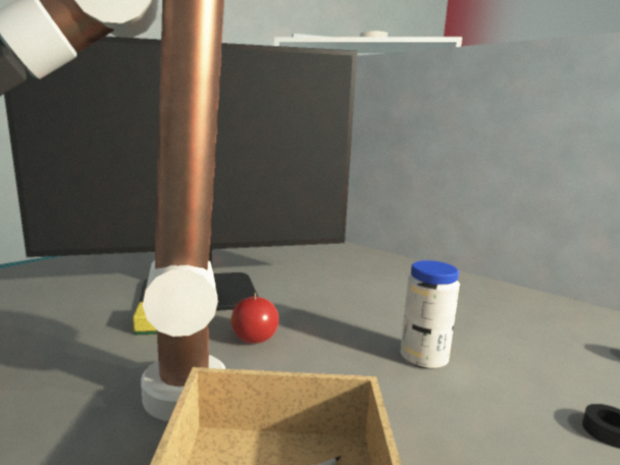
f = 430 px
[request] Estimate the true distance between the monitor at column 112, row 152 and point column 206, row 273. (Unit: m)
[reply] 0.383
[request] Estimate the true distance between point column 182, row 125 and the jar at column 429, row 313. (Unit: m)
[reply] 0.405
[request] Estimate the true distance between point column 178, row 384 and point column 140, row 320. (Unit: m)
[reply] 0.210
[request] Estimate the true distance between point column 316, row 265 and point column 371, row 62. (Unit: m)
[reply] 0.529
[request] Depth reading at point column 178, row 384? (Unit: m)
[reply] 0.494
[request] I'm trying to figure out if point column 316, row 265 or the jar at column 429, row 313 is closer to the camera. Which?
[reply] jar at column 429, row 313
